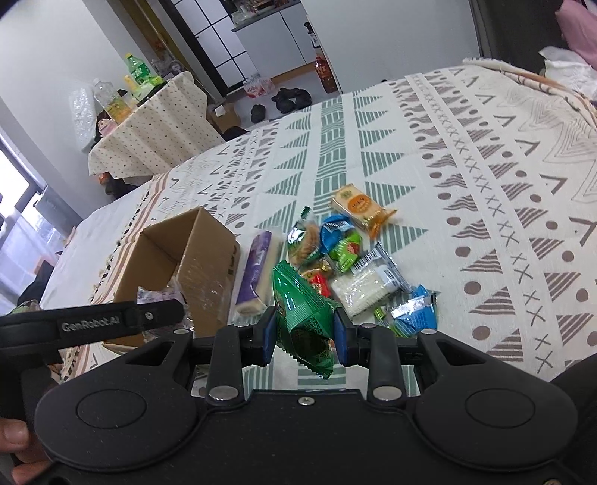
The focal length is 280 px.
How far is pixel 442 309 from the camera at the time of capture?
0.789 ft

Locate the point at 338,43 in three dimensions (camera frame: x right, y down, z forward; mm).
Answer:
(183, -1134, 1256)

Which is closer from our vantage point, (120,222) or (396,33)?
(120,222)

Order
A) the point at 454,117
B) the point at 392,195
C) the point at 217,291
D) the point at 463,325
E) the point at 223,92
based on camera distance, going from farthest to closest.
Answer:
1. the point at 223,92
2. the point at 454,117
3. the point at 392,195
4. the point at 217,291
5. the point at 463,325

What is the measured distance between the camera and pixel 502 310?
0.208 meters

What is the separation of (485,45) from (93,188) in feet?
8.412

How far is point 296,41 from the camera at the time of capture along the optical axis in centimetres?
213.3

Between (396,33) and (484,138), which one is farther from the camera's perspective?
(396,33)

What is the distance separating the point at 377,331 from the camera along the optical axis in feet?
0.307

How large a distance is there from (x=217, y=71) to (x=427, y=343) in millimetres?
3674

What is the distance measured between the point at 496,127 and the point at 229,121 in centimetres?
205.4

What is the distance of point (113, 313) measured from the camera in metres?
0.118

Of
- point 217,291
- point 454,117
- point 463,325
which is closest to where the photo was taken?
point 463,325

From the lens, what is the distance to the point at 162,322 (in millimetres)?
146

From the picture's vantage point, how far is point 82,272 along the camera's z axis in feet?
2.393

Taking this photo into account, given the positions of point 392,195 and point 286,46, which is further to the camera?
point 286,46

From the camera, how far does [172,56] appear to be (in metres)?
2.454

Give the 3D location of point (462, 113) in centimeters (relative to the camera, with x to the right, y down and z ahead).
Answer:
(28.0, -23.6, 40.0)

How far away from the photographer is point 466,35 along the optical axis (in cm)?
103.7

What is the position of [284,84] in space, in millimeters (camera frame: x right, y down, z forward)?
(-206, -1531, 2338)

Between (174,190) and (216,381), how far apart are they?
785 mm

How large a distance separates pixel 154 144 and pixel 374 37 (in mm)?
1257

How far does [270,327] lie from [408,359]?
5.4cm
